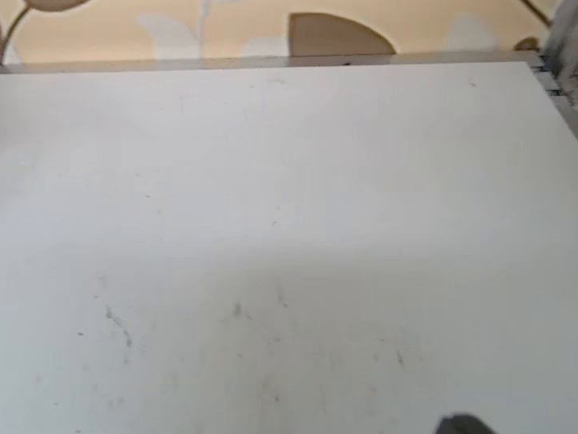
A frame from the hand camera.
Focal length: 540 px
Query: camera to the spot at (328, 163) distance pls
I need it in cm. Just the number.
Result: 40.6
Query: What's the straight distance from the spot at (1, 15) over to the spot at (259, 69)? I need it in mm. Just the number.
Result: 234
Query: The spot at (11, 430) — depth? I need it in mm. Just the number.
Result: 266
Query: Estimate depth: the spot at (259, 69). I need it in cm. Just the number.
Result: 46.4
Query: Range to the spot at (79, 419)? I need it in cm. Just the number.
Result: 27.5
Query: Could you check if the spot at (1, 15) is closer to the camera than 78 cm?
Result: Yes.
